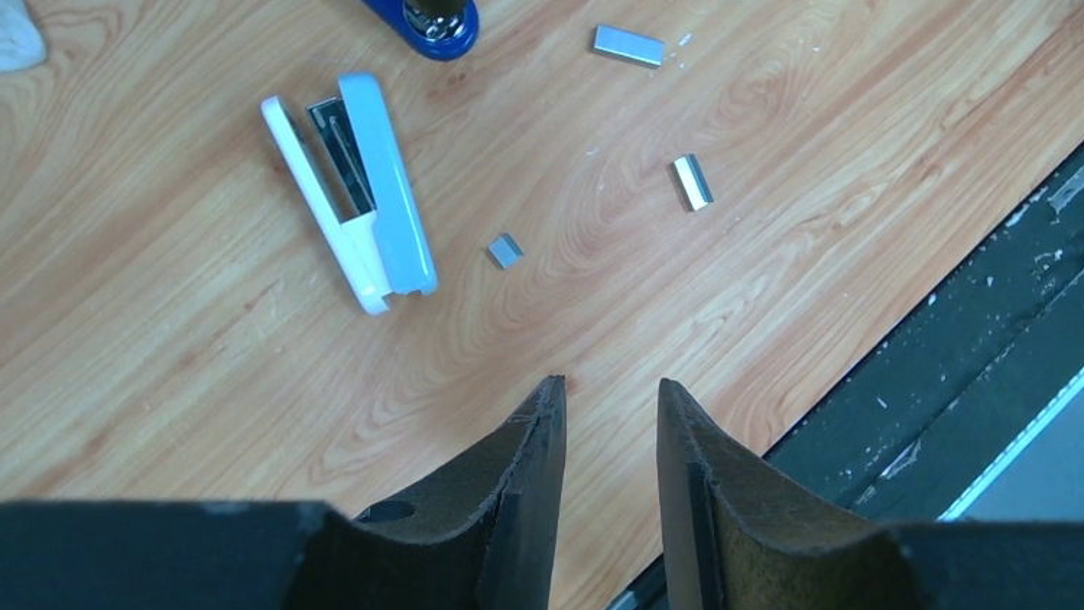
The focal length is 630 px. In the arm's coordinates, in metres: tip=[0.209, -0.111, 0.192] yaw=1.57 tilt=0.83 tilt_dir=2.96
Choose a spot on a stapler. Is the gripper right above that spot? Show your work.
Stapler: at (372, 229)
Spot straight below the gripper: (538, 323)
Error right in the picture ≈ -0.079 m
Error up in the picture ≈ 0.046 m
Picture right, in the arm's axes = (cos(yaw), sin(yaw)) = (cos(1.57), sin(1.57)) = (0.001, 1.000)
Picture up, in the arm's axes = (-sin(yaw), cos(yaw)) = (-1.000, 0.001)
Move = error right · picture right + error up · picture up = -0.079 · (0.001, 1.000) + 0.046 · (-1.000, 0.001) = (-0.046, -0.079) m
Goal = tip + move = (0.209, -0.111) + (-0.046, -0.079) = (0.163, -0.190) m
Length of the move = √((-0.046)² + (-0.079)²) = 0.091 m
Lined up (within 0.02 m)? 0.091 ≥ 0.02, so no
